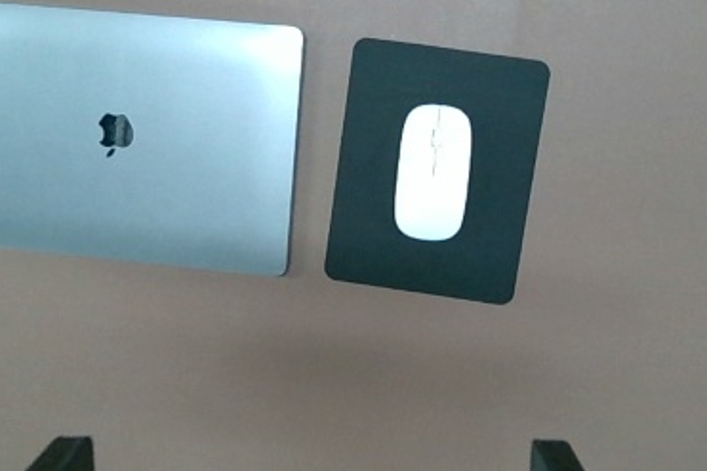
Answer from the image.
Q1. So which one is bigger in real life, the white mouse or the silver laptop?
A1. silver laptop

Q2. where is the silver laptop at <115, 136> relative to the white mouse at <437, 132> in camera left/right, up/down, forward/back terms? Answer in centimeters. Round it.
A2. left by 27; down by 0; forward by 1

